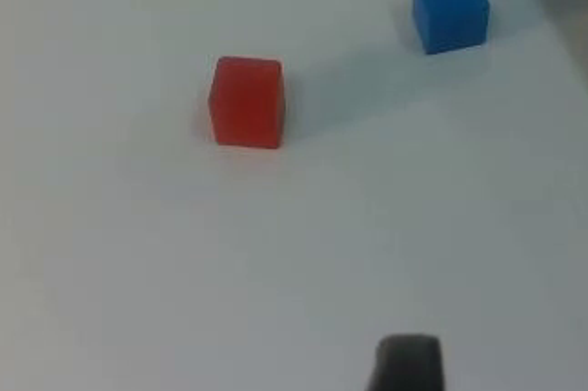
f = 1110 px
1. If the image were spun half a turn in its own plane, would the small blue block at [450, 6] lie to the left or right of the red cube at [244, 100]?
Left
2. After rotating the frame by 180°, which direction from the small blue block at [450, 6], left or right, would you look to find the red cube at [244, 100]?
Right
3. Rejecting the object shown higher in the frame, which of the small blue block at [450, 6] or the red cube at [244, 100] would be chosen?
The red cube
